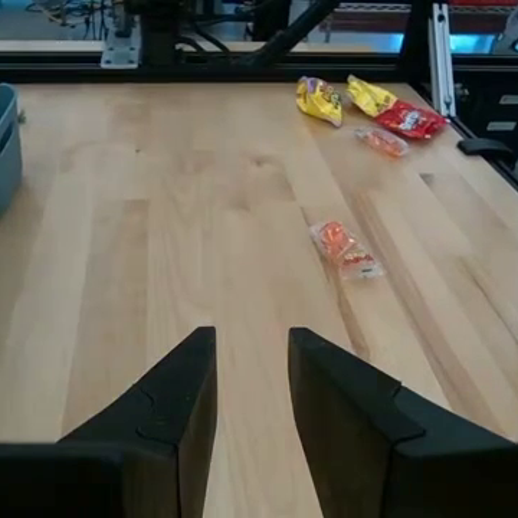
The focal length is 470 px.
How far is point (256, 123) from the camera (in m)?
0.565
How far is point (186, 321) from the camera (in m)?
0.329
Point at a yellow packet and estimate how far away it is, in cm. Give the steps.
Position in the image: (317, 95)
Edge pixels: (296, 89), (342, 108)
Size in pixels = √((342 − 296)² + (108 − 89)²) = 50 px
Physical size ≈ 6.4 cm
Depth = focal length × physical size ÷ size in pixels = 470 × 6.4 ÷ 50 = 60.2 cm
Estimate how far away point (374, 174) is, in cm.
48.7
